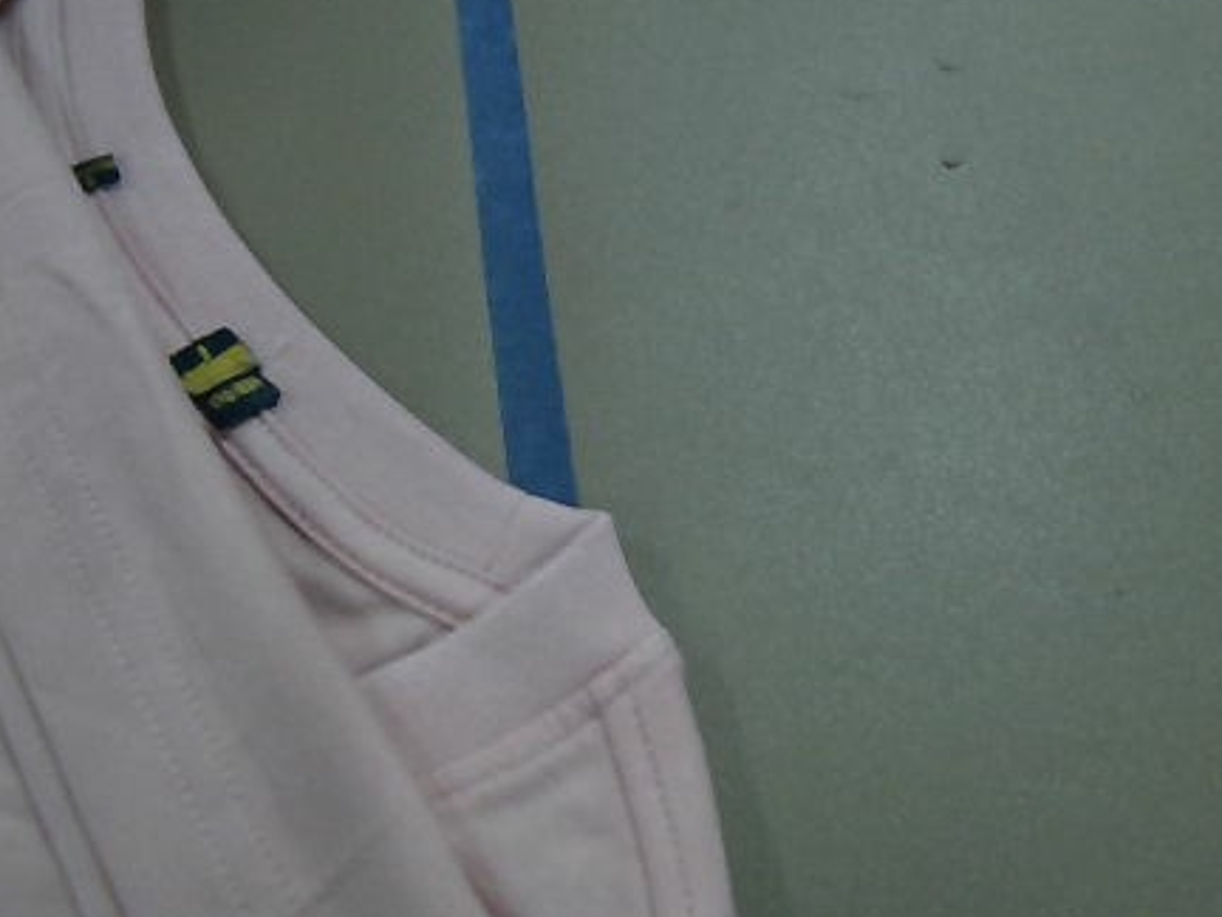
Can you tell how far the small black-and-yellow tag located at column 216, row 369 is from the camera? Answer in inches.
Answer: Somewhere near 8.1 in.
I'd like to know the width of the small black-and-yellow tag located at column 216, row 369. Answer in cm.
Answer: It's about 1.1 cm across.
